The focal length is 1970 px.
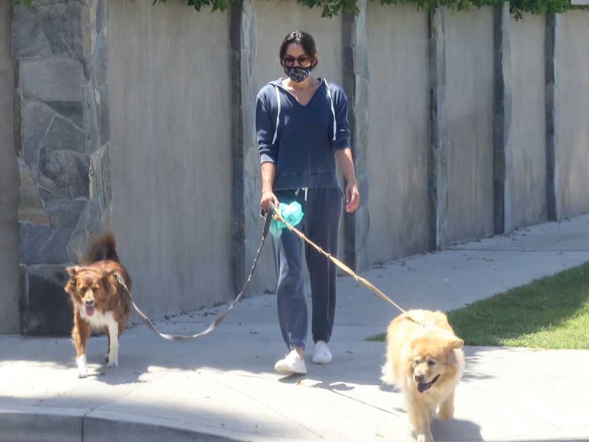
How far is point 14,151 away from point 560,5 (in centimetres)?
1914

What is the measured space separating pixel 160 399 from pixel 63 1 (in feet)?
13.8

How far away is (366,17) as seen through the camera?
24022 millimetres

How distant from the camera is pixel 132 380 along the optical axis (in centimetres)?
1274

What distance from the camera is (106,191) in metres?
15.5

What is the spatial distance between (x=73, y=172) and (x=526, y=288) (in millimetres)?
6396

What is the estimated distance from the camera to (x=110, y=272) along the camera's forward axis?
1294 centimetres

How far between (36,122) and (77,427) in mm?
4515

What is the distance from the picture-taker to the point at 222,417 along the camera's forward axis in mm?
11115

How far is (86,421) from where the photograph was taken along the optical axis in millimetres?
10961

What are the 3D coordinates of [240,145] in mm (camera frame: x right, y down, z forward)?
(-520, -732, 19169)

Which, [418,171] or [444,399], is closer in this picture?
[444,399]

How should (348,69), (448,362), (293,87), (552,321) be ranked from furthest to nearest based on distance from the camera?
1. (348,69)
2. (552,321)
3. (293,87)
4. (448,362)

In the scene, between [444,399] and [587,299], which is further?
[587,299]

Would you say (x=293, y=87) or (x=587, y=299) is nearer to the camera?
(x=293, y=87)

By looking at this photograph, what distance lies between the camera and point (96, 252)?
45.5ft

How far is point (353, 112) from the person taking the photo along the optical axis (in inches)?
900

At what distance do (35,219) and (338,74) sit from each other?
8475 mm

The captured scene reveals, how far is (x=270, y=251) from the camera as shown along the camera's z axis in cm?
2047

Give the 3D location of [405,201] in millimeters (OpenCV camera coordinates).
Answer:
(1470, -260, 26135)

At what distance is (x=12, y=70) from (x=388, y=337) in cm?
490

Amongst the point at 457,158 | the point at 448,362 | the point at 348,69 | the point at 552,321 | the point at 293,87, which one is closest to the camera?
the point at 448,362

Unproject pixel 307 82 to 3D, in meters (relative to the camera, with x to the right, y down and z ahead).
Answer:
(0.08, -0.92, 13.10)
